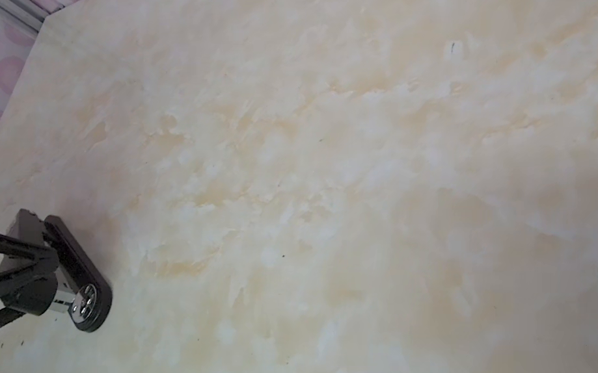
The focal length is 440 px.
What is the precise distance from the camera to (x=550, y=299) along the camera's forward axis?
178 mm

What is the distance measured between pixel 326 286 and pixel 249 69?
0.651ft

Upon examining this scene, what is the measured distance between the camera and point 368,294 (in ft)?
0.766

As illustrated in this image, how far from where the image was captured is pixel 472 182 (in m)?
0.220

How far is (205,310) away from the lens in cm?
30.1

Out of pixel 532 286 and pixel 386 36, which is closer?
pixel 532 286

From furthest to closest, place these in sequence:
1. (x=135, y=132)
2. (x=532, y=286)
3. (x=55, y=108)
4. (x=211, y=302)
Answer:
(x=55, y=108)
(x=135, y=132)
(x=211, y=302)
(x=532, y=286)

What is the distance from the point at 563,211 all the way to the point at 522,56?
89 mm

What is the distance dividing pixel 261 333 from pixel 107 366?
145mm

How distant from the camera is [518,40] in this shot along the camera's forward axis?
235mm

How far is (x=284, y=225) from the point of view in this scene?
28.8cm

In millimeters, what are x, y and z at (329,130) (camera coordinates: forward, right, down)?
(296, 23, -35)

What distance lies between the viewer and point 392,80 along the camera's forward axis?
280mm

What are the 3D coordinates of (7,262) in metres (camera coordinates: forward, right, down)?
(0.347, -0.204, 0.052)

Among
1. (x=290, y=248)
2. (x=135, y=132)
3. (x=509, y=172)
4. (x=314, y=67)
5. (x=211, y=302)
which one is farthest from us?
(x=135, y=132)

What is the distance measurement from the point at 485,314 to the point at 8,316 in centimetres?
34.1

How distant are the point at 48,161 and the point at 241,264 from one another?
0.340 m

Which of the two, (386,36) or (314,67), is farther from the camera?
(314,67)

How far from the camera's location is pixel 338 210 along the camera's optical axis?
0.875 ft

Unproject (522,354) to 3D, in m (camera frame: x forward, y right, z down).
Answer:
(0.177, 0.099, 0.069)

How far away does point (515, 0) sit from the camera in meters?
0.245

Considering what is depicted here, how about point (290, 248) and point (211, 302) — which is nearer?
point (290, 248)

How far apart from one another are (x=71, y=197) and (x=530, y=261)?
0.432m
